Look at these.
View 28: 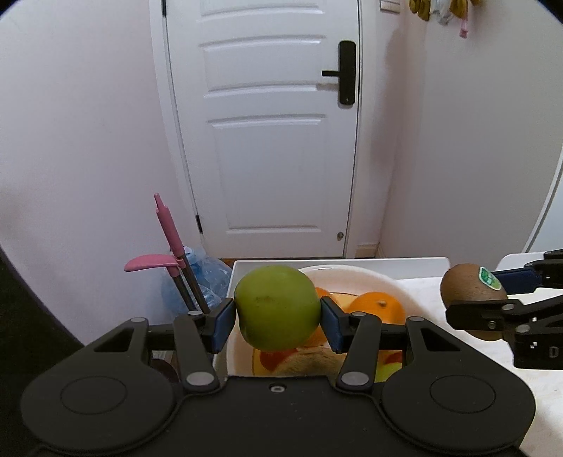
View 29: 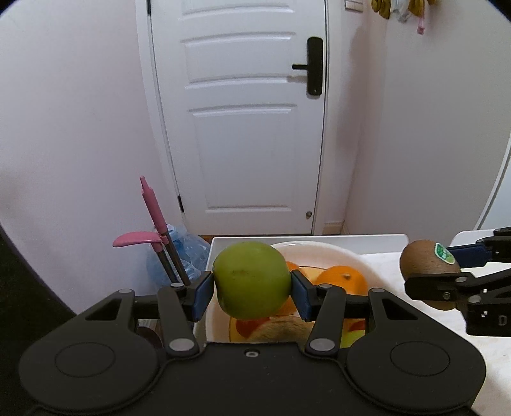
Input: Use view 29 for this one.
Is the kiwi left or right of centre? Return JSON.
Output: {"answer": "right"}
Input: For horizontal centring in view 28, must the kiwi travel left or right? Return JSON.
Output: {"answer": "left"}
